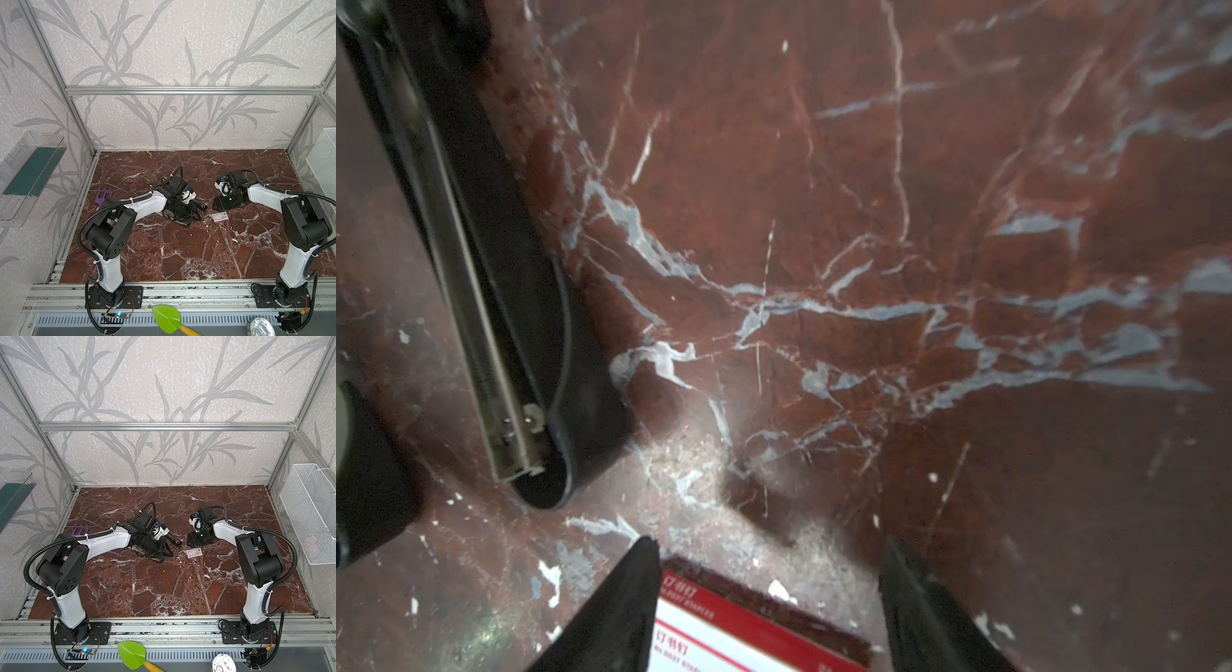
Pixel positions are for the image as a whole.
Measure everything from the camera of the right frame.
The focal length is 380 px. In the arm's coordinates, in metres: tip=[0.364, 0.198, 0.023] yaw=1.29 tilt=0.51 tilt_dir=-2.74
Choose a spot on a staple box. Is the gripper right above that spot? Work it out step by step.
Staple box: at (747, 629)
Spot straight below the gripper: (779, 522)
Gap right in the image ≈ -0.007 m
Gap up in the image ≈ -0.029 m
Image right, in the arm's axes = (cos(yaw), sin(yaw)) = (cos(1.29), sin(1.29)) = (0.277, 0.961)
Image up, in the arm's axes = (-sin(yaw), cos(yaw)) = (-0.961, 0.277)
Move = gap right · image right + gap up · image up = -0.007 · (0.277, 0.961) + (-0.029) · (-0.961, 0.277) = (0.026, -0.015) m
Target = tip + move = (0.364, 0.198) + (0.026, -0.015) = (0.390, 0.183) m
Distance to move = √(0.026² + (-0.015)²) = 0.030 m
Lined up (within 0.02 m)? 0.030 ≥ 0.02, so no
